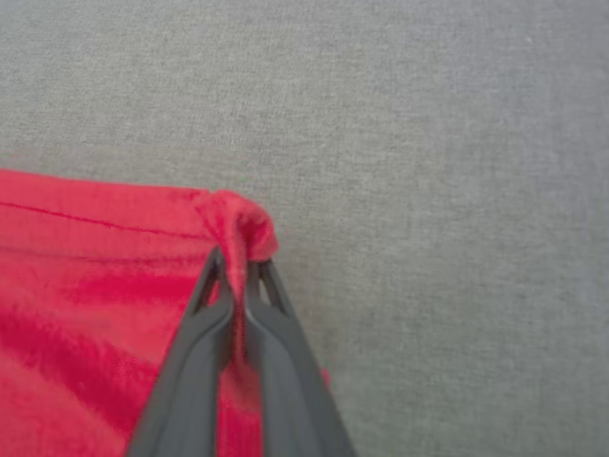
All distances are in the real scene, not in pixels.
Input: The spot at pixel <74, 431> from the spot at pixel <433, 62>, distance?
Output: 25.8 cm
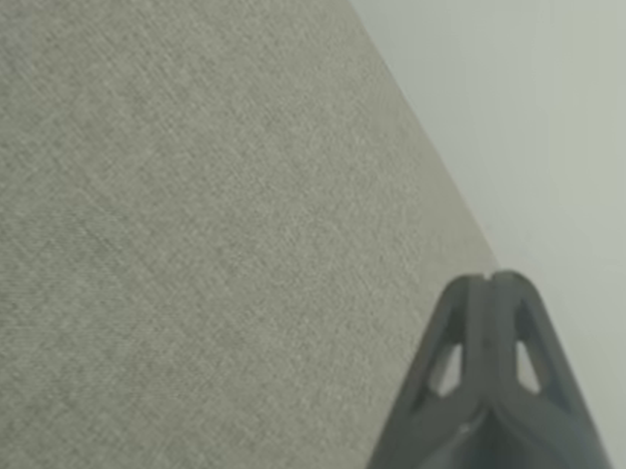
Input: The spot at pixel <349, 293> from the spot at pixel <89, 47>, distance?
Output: 12.9 cm
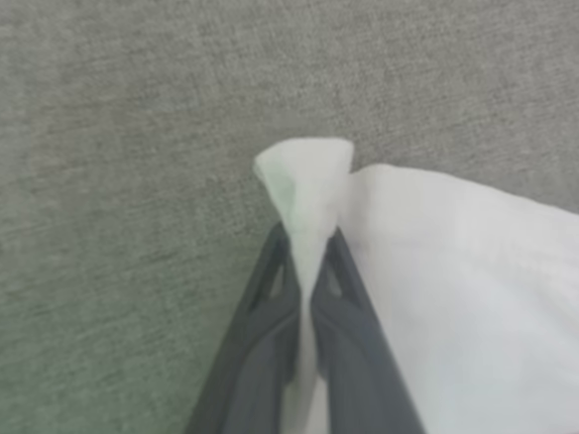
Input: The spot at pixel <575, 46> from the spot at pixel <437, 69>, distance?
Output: 5.3 cm
